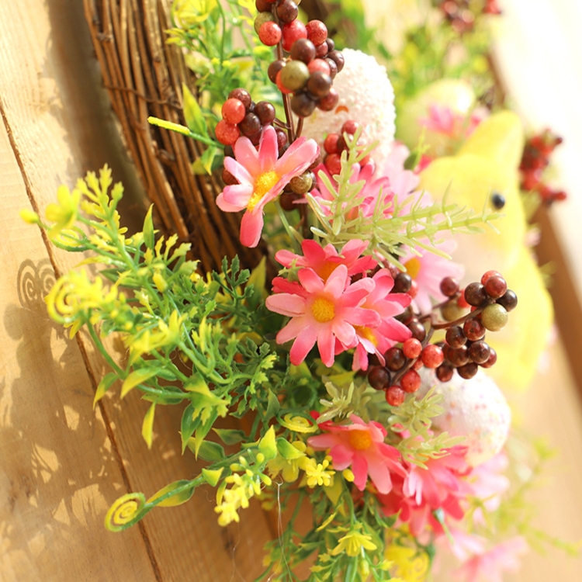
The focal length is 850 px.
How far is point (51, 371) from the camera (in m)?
0.309
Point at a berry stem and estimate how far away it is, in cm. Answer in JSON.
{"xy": [285, 96], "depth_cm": 29.2}
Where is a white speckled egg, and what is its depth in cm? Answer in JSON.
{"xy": [359, 104], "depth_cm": 32.6}
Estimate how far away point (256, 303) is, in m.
0.330
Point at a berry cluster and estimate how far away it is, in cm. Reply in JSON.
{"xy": [456, 337], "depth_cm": 29.8}
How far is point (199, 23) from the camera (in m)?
0.336
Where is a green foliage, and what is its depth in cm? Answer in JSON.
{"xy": [385, 215], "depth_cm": 30.2}
